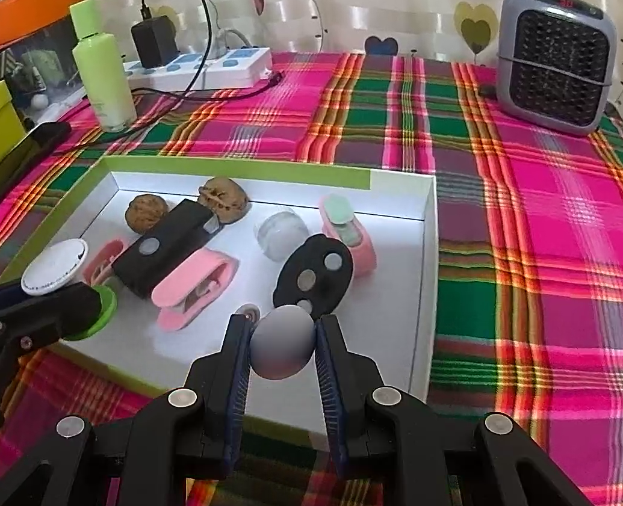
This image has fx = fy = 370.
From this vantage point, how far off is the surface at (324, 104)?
About 13.4 inches
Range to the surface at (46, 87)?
About 17.9 inches
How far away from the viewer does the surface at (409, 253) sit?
About 8.1 inches
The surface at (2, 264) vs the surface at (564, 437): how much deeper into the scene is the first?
About 4.0 inches
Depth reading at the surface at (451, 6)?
About 15.5 inches
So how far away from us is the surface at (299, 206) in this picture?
About 9.3 inches
